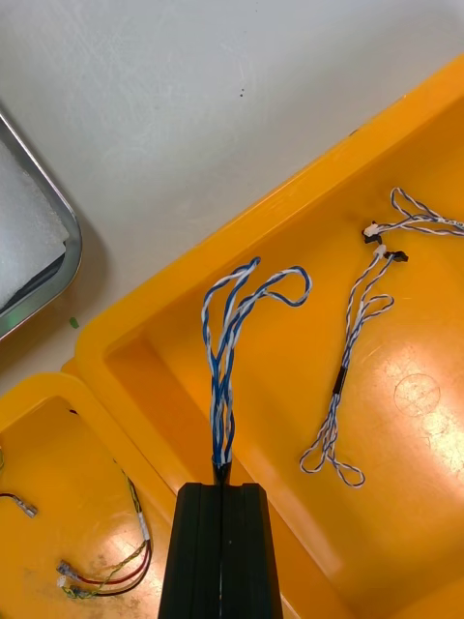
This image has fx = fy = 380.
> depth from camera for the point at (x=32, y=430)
283 millimeters
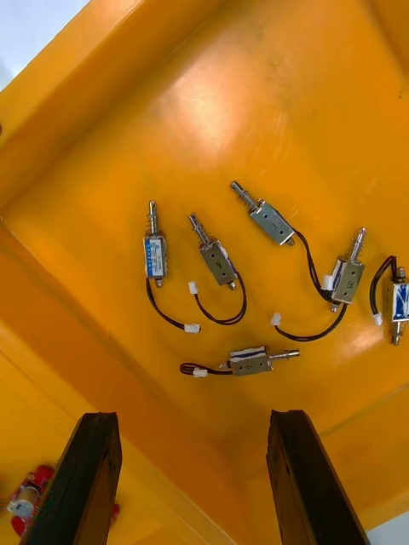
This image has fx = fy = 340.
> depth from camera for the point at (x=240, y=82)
209 millimeters
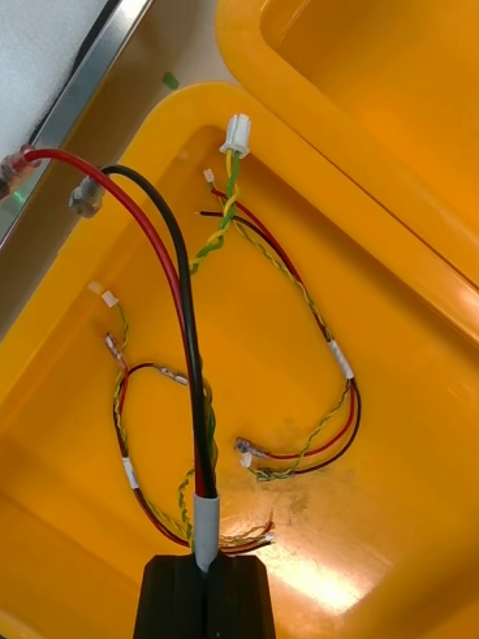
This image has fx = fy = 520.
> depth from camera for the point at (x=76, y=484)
320 millimeters
